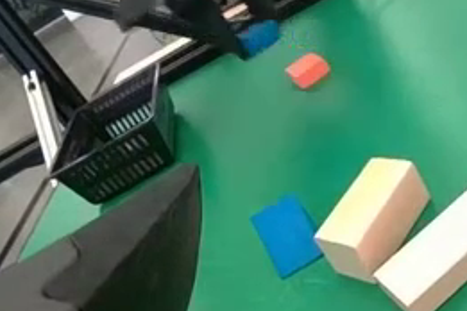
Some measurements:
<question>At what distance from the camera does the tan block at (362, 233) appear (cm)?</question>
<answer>28.5</answer>
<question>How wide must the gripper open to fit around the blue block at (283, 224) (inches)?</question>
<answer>1.3</answer>
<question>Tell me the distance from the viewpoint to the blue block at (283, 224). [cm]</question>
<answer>34.2</answer>
